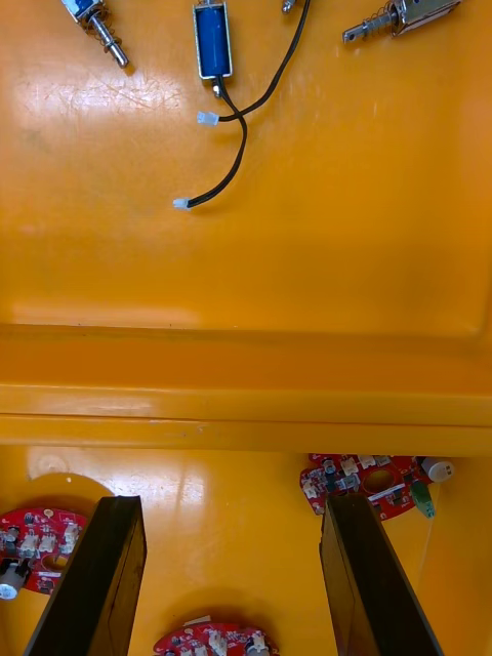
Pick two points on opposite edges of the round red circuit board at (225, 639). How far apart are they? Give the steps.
Actual size ≈ 7.5 cm
Edges: (162, 639), (269, 639)
Size in pixels = 269 − 162 = 107 px
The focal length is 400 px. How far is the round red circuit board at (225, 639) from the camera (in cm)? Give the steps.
Depth = focal length × actual size / size in pixels = 400 × 7.5 / 107 = 28.0 cm
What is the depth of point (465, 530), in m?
0.237
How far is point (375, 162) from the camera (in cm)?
20.7
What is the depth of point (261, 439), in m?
0.179
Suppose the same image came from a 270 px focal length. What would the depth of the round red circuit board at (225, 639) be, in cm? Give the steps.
Depth = focal length × actual size / size in pixels = 270 × 7.5 / 107 = 18.9 cm
